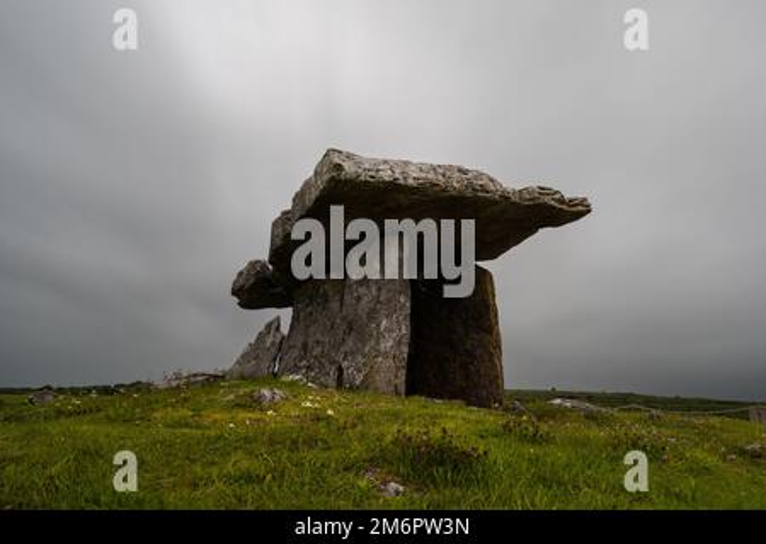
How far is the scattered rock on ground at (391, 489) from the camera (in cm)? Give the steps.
Edges: (379, 488), (405, 488)
Physical span ~ 28.8 cm
Span in pixels = 405 - 379 = 26 px
Focal length ~ 600 px
Depth = focal length * physical span / span in pixels = 600 * 28.8 / 26 = 664.6 cm
